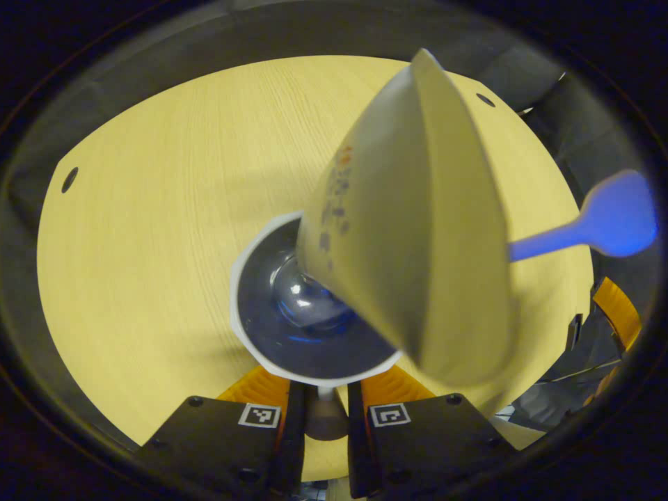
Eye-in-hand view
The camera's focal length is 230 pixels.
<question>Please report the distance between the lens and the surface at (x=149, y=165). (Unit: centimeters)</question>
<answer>Approximately 20.2 cm</answer>
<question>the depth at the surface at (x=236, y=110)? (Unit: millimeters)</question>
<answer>Approximately 232 mm</answer>
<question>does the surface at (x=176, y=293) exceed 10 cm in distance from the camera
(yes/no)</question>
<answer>Yes</answer>
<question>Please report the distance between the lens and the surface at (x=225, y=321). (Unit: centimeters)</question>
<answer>Approximately 18.0 cm</answer>
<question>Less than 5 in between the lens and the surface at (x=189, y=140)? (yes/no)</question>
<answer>No</answer>
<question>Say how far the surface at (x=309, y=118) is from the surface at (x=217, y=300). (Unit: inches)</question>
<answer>Approximately 10.5 in</answer>
